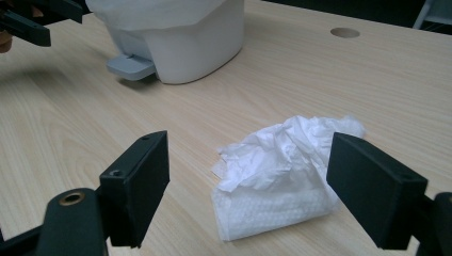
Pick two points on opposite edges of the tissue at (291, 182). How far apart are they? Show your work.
Actual size ≈ 7.2 cm
Edge pixels: (276, 123), (302, 221)
Size in pixels = √((302 − 276)² + (221 − 123)²) = 101 px
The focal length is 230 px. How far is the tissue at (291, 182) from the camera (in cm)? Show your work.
Distance from the camera = focal length × actual size / size in pixels = 230 × 7.2 / 101 = 16.4 cm
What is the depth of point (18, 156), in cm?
23.3
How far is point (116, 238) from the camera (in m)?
0.069
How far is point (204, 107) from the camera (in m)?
0.275
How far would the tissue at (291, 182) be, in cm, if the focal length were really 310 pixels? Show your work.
Distance from the camera = focal length × actual size / size in pixels = 310 × 7.2 / 101 = 22.1 cm
